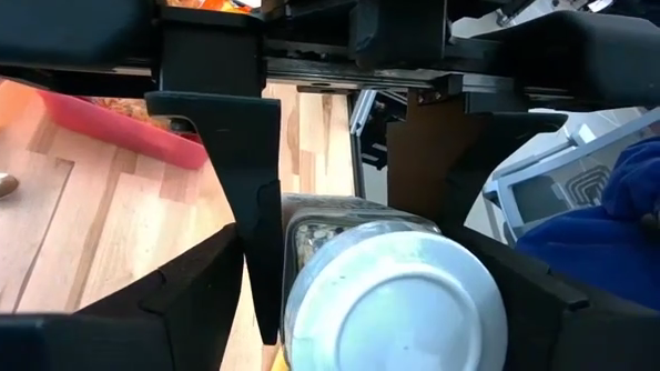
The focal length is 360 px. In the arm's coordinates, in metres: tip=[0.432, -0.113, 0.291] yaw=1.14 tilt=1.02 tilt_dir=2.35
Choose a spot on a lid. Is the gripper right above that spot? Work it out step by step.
Lid: at (402, 310)
Going straight down, the gripper lands at: (341, 237)
Offset right in the picture: about -0.008 m (measured parallel to the ground, though from here the point appears right of the landing spot)
Offset up in the picture: about -0.028 m
Picture right, in the arm's axes = (cos(yaw), sin(yaw)) = (cos(1.14), sin(1.14)) = (0.418, 0.909)
Picture up, in the arm's axes = (-sin(yaw), cos(yaw)) = (-0.909, 0.418)
Move = offset right * picture right + offset up * picture up = -0.008 * (0.418, 0.909) + (-0.028) * (-0.909, 0.418) = (0.022, -0.019) m
Target = tip + move = (0.432, -0.113) + (0.022, -0.019) = (0.454, -0.132) m
Distance to move = sqrt(0.022^2 + (-0.019)^2) = 0.029 m
Lined up (within 0.02 m)? 0.029 >= 0.02, so no
